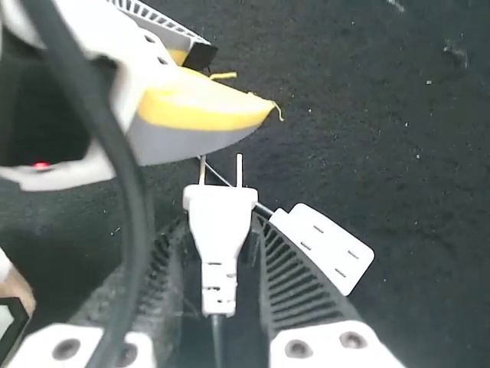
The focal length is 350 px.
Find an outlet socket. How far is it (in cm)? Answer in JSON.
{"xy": [325, 247], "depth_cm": 18.6}
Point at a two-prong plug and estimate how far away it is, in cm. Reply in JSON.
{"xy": [218, 250], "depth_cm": 11.5}
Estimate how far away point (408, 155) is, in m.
0.227
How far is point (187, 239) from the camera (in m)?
0.117
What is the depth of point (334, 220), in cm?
21.0
